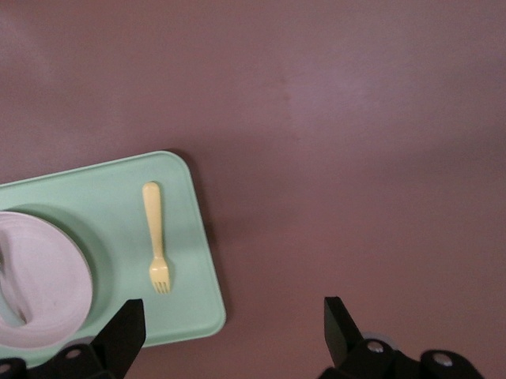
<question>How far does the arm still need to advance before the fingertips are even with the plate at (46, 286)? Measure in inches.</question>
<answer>9.7 in</answer>
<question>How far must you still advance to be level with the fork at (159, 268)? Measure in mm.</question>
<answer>242 mm</answer>
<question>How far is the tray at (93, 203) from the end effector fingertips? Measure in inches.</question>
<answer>12.2 in</answer>
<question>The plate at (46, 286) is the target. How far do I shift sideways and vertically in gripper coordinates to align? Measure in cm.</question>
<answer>Left 27.5 cm; down 10.1 cm</answer>
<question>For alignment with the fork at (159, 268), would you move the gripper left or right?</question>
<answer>Left</answer>
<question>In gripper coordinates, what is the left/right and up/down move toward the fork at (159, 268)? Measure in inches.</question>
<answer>Left 4.6 in; down 2.9 in</answer>
